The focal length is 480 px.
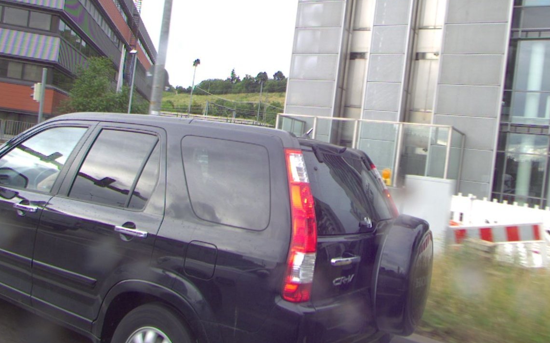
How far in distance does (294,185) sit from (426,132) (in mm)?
18604

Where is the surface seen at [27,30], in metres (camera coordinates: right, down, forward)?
(-19.06, -10.55, 38.46)

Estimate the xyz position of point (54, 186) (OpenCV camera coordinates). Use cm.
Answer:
(-167, 11, 377)

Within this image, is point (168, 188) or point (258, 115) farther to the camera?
point (258, 115)

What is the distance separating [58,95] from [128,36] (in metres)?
30.4

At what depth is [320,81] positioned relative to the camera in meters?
21.0

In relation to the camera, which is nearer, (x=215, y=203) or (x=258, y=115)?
(x=215, y=203)

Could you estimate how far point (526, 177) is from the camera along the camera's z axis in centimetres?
1778

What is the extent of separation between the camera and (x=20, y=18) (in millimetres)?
42991

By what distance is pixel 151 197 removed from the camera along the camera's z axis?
319cm

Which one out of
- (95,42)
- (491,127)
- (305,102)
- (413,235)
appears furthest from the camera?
(95,42)

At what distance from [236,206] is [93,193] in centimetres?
95

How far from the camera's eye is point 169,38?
8687mm

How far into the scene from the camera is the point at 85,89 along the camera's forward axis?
38.0 m

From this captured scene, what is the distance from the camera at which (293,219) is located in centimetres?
397

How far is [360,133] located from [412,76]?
322 cm

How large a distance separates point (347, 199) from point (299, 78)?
19589mm

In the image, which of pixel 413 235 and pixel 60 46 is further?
pixel 60 46

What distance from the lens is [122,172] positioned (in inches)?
126

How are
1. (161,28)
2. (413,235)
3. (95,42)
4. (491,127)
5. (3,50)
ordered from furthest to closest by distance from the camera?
1. (95,42)
2. (3,50)
3. (491,127)
4. (161,28)
5. (413,235)

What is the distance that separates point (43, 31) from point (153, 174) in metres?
41.0

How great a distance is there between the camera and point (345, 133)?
2170 centimetres

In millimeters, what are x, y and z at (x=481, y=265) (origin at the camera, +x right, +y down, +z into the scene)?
(2837, 1237, 6310)
